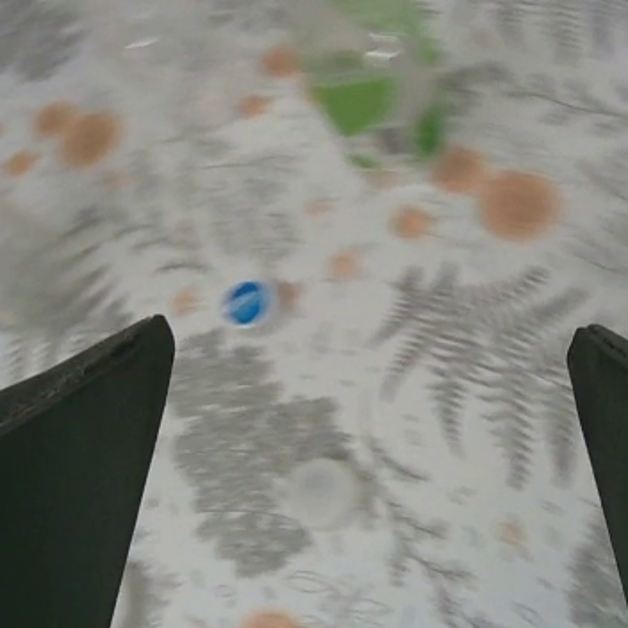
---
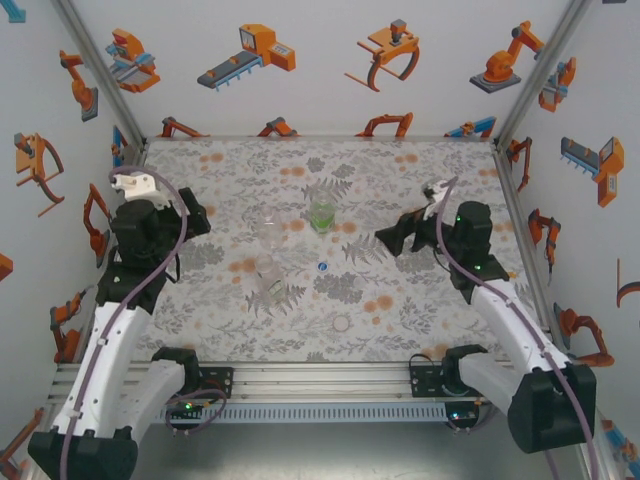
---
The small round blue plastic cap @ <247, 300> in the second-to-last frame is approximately 0.027 m in width.
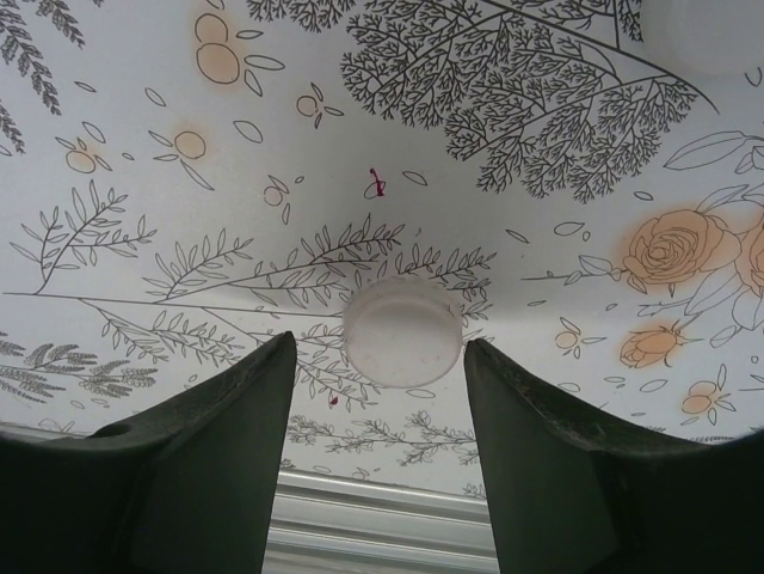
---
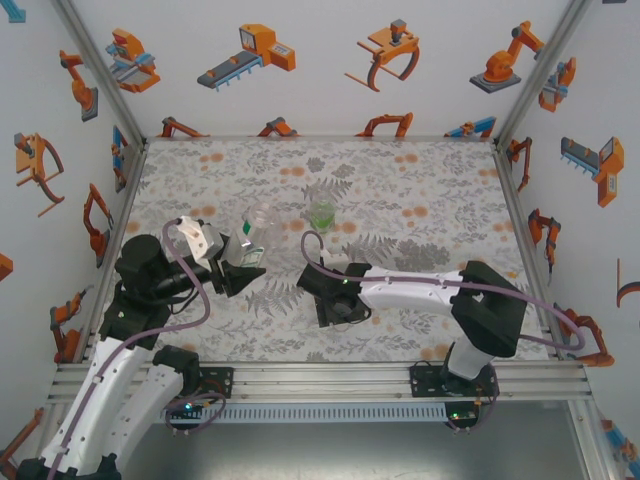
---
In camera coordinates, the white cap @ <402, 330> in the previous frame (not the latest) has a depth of 0.150 m.
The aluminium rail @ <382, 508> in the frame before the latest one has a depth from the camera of 0.225 m.
